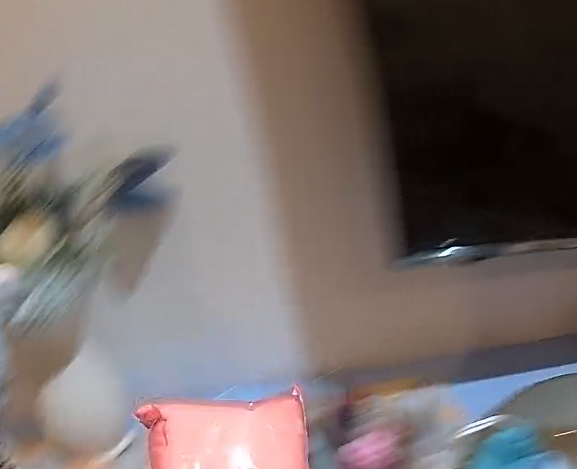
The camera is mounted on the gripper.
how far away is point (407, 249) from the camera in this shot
Looks like 38.7 cm.
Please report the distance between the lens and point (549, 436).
It's about 33.7 cm away.
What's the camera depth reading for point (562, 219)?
It's about 37.1 cm away.
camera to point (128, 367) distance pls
Close to 51.1 cm.
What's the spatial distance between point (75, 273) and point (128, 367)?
17.6 cm
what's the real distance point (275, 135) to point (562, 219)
Around 26.4 cm.
